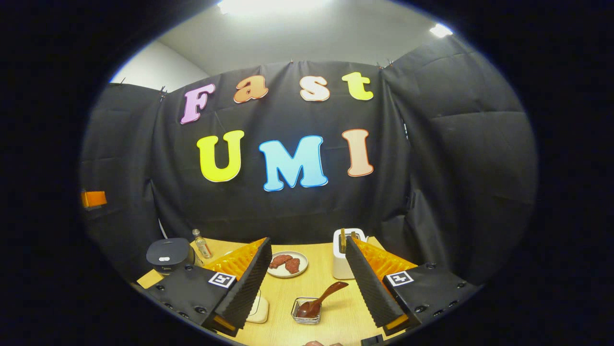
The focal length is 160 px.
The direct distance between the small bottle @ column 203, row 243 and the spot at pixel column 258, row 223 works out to 38.5 centimeters.
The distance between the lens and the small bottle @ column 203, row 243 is 58.8 centimeters.
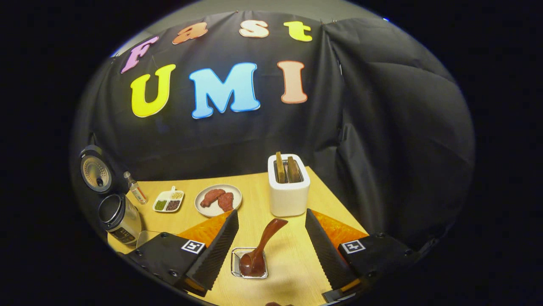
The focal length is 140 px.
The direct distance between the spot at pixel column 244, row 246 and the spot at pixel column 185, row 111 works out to 73.4 centimeters.
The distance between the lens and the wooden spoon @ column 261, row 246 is 22.4 centimeters.
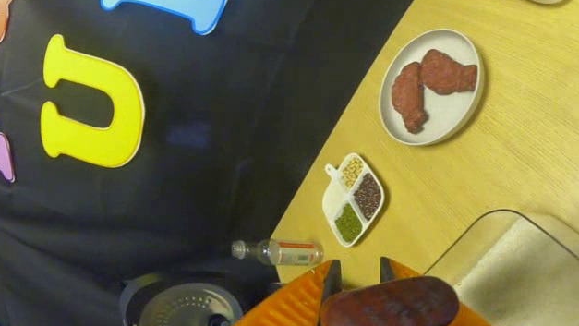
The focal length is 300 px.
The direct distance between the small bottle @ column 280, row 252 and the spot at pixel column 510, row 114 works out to 50.9 centimeters.
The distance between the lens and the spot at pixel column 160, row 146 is 71.6 centimeters.
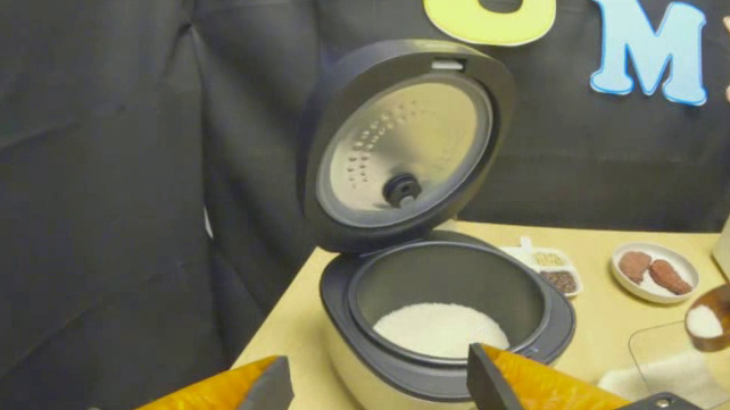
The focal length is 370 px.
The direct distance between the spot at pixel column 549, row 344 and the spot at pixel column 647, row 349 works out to 30.0 centimeters.
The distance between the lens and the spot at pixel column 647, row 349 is 39.4 centimeters.
